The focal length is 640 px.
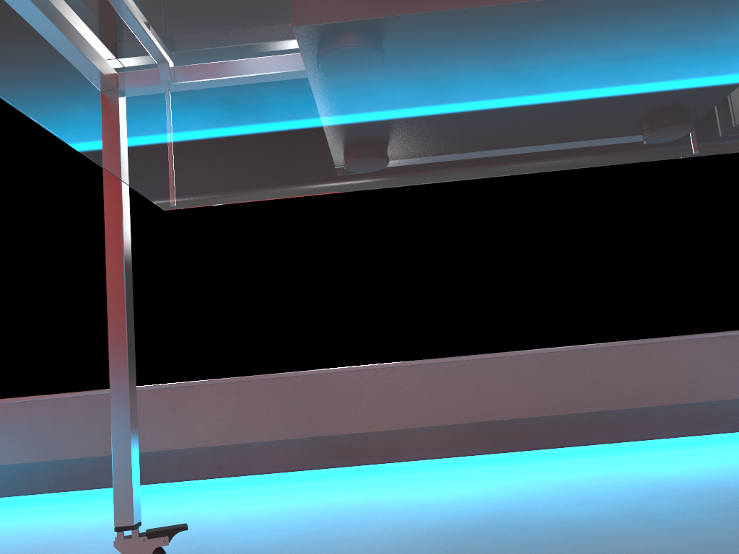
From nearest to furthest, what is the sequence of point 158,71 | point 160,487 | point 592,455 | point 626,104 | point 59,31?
point 59,31 < point 158,71 < point 626,104 < point 592,455 < point 160,487

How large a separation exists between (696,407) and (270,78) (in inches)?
60.7

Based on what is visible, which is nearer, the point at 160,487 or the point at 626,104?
the point at 626,104

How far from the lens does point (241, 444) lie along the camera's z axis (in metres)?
1.68

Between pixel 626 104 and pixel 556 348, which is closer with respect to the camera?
pixel 626 104

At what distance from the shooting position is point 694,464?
1246 millimetres

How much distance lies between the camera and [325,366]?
2.30m

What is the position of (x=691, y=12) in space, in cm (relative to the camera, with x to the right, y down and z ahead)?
(24, -20, 47)

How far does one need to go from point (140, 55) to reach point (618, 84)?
416 mm

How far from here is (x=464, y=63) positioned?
518 millimetres

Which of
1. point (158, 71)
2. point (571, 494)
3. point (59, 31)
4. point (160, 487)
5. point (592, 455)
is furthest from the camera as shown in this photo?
point (160, 487)

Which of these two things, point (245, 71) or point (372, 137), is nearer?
point (245, 71)

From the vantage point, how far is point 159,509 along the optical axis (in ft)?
4.26

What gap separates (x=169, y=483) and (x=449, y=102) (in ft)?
4.58

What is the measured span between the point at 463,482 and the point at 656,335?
50.9 inches

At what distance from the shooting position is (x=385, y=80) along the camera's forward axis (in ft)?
1.76

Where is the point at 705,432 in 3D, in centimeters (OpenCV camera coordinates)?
(86, 40, 164)

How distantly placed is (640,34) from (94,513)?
4.34ft

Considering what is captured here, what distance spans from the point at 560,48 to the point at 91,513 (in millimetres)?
1288

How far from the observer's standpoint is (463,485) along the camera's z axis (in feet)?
4.13

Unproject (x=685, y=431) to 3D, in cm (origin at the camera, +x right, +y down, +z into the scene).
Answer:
(81, 40, 164)

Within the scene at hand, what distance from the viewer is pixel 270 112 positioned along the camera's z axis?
22.8 inches

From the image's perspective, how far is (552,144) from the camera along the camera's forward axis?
2.43 feet
